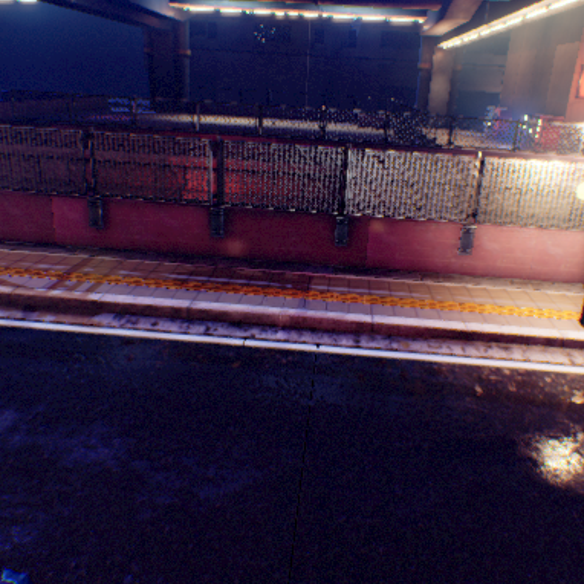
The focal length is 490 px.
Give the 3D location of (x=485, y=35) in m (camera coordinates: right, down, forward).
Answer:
(11.02, -14.61, 25.79)

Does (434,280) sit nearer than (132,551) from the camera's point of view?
No

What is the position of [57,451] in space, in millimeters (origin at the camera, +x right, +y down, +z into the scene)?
(-2245, 1496, 5053)

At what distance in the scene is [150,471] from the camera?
4.85 metres

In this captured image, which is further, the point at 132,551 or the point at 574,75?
the point at 574,75

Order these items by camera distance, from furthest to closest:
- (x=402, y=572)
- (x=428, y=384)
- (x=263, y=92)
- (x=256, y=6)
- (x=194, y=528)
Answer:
1. (x=263, y=92)
2. (x=256, y=6)
3. (x=428, y=384)
4. (x=194, y=528)
5. (x=402, y=572)

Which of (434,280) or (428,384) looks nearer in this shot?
(428,384)

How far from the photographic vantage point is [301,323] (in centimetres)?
741

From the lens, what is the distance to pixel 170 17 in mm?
32473

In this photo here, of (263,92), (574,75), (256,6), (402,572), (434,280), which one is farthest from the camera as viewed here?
(263,92)

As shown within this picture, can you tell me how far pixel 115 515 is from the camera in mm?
4406

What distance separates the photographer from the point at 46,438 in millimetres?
5222

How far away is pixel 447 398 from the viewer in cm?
599

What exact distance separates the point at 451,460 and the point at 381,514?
104 cm

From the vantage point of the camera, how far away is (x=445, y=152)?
18.2 m

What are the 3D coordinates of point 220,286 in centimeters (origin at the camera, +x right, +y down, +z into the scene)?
(-116, -14, 820)

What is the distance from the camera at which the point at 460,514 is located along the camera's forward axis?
4477 millimetres

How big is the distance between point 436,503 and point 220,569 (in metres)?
1.93

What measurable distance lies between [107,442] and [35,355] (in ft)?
6.97

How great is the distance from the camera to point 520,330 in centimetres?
716

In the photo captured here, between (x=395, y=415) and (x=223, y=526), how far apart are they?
226 centimetres

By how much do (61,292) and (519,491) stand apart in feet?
22.0

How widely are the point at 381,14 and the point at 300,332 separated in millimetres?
31096
